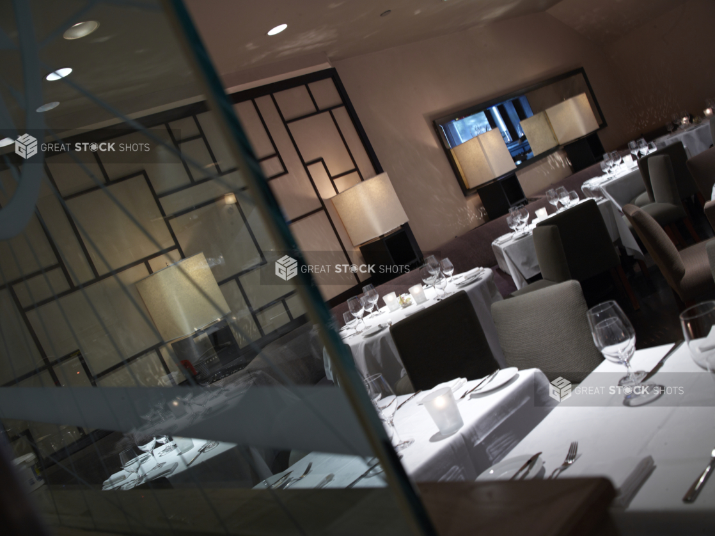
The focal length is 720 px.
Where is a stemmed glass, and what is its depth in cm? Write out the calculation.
Pixel: (620, 348)
Opposite edges: (599, 304), (644, 403)
Apparent span = √((644 − 599)² + (403 − 304)²) = 109 px
Real span ≈ 21.0 cm
Depth = focal length × real span / apparent span = 720 × 21.0 / 109 = 138.7 cm
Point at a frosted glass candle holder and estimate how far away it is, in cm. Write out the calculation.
Pixel: (444, 410)
Opposite edges: (435, 391), (453, 432)
Apparent span = √((453 − 435)² + (432 − 391)²) = 45 px
Real span ≈ 9.8 cm
Depth = focal length × real span / apparent span = 720 × 9.8 / 45 = 156.8 cm
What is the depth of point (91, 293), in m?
0.748
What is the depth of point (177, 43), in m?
0.688
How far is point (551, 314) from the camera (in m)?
2.002
